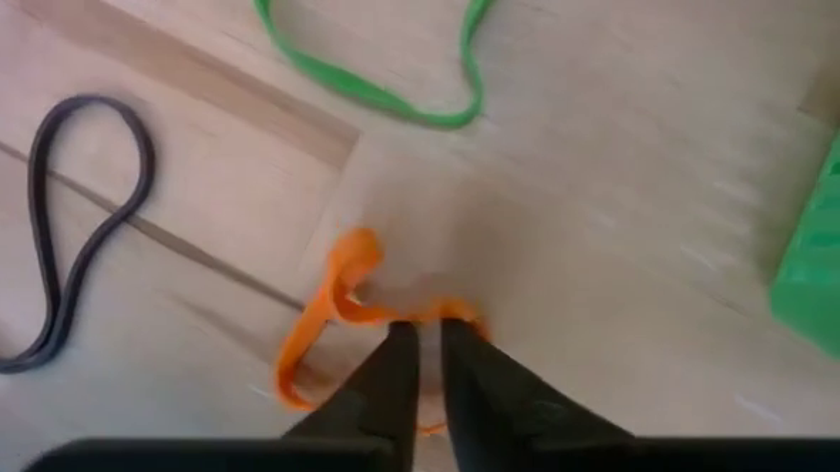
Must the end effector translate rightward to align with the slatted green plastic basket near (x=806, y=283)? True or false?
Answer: True.
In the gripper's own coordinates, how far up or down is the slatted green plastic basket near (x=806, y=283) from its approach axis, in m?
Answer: up 0.022
